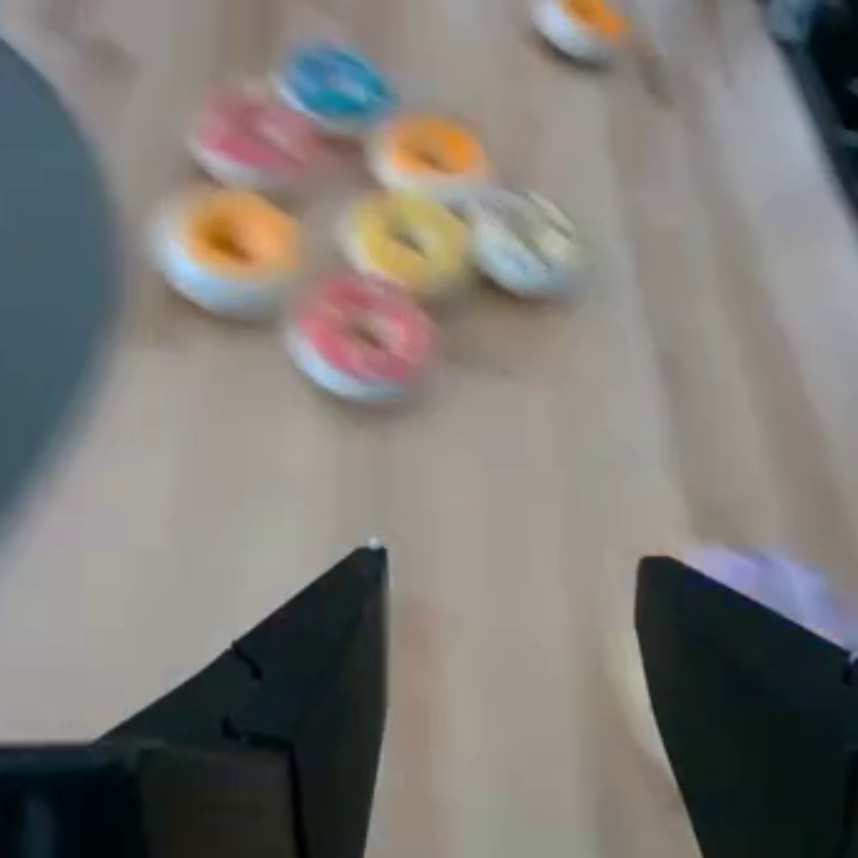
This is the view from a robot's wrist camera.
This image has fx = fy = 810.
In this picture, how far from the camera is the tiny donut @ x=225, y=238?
280 millimeters.
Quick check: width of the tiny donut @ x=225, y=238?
49 millimeters.
